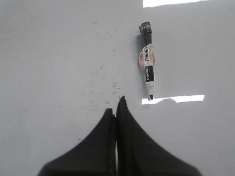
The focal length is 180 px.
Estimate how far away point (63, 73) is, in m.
0.34
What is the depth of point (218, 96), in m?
0.32
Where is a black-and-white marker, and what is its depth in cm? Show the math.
Position in the image: (146, 62)
Edge pixels: (145, 22), (149, 95)
Apparent size = √((149 − 145)² + (95 − 22)²) = 73 px
Real size ≈ 12.8 cm
Distance from the camera = focal length × real size / apparent size = 180 × 12.8 / 73 = 31.6 cm
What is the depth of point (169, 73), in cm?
33.1
